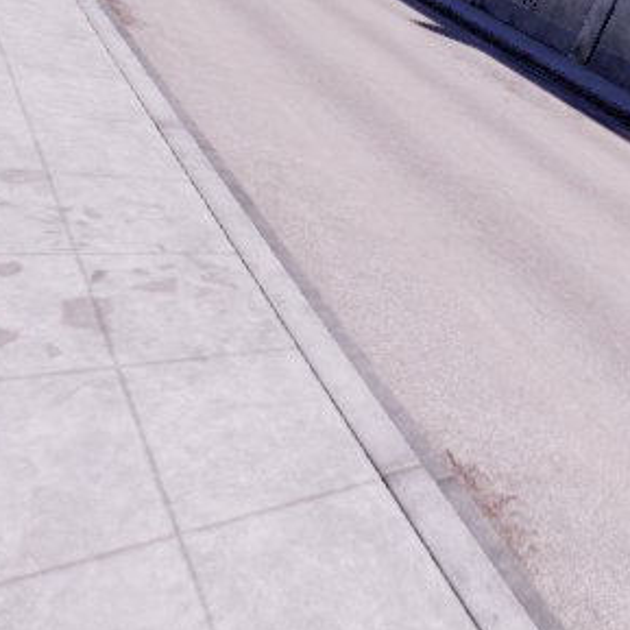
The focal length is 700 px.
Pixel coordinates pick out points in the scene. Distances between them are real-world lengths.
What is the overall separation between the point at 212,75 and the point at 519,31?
21.8 m

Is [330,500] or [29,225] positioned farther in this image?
[29,225]

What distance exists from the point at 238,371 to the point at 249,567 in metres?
1.44

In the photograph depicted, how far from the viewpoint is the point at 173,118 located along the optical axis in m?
8.15

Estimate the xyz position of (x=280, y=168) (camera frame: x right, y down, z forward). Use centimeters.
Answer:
(-41, -180, 863)

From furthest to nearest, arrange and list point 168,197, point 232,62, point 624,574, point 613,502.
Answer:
point 232,62 → point 168,197 → point 613,502 → point 624,574

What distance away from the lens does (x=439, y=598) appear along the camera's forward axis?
4.04m

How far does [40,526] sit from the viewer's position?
3843 mm

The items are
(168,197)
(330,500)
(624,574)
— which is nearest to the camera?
(330,500)

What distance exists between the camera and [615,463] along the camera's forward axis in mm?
5801

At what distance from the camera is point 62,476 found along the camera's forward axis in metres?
4.09

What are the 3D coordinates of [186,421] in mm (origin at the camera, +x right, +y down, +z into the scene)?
(-707, 583, 4584)

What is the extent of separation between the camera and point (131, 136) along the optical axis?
7514 mm

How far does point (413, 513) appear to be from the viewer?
4.42 metres

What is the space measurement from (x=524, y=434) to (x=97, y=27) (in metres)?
8.07

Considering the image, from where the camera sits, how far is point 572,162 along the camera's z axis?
13.3 meters

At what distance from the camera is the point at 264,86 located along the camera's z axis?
36.4 ft

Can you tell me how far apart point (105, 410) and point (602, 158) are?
1315 centimetres

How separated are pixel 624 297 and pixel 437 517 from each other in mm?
5418

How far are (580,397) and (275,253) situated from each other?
317 centimetres

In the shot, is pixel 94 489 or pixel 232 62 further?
pixel 232 62

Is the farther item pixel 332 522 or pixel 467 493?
pixel 467 493

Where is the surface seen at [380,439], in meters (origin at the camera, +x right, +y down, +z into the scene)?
(0.46, 0.79, 4.85)
